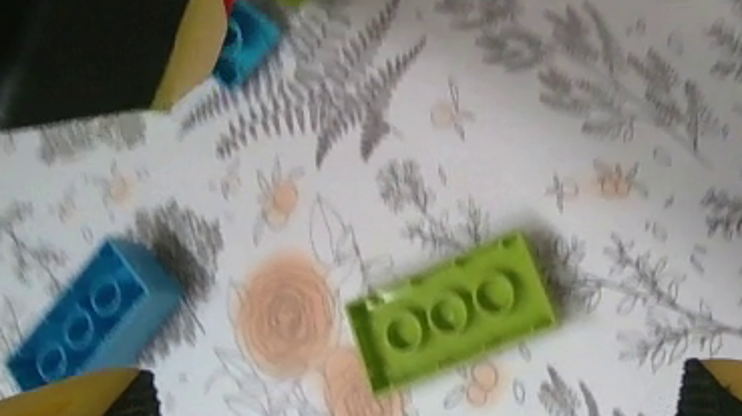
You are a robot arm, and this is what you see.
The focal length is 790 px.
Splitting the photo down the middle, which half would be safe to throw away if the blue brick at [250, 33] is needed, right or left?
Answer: Right
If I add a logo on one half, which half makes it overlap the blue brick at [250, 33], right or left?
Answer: Left
